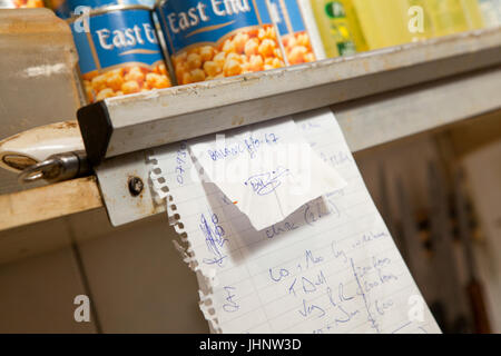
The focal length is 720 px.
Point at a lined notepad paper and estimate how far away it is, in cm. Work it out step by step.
Location: (292, 253)
Edges: (151, 179), (439, 328)
Size in the image = √((439 − 151)² + (328 − 179)²) = 324 px
Physical size ≈ 25.1 cm
Distance from the camera = focal length × physical size ÷ size in the image = 720 × 25.1 ÷ 324 = 55.8 cm
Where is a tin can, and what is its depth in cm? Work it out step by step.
Location: (118, 52)
Edges: (90, 13), (147, 90)
Size in the image = √((147 − 90)² + (90 − 13)²) = 96 px
Physical size ≈ 8.0 cm
Distance from the camera = focal length × physical size ÷ size in the image = 720 × 8.0 ÷ 96 = 60.0 cm
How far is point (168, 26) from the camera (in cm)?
62.3
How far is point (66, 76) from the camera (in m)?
0.580
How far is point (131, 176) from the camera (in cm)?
51.4
